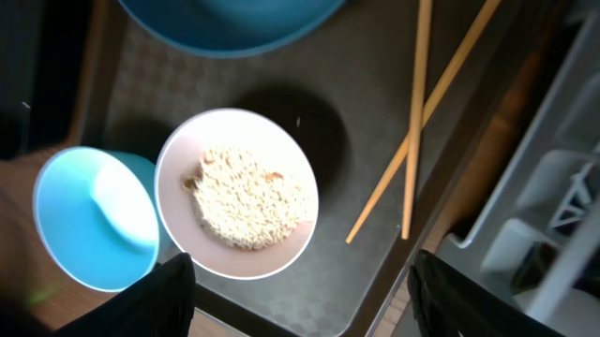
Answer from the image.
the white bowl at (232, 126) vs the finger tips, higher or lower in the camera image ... higher
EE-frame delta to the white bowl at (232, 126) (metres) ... left by 0.048, up by 0.005, forward by 0.142
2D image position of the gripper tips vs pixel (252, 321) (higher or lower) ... higher
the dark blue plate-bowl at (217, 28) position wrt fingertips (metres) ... left by 0.060, up by 0.071, forward by 0.175
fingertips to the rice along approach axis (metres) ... 0.136
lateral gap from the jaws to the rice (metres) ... left by 0.037
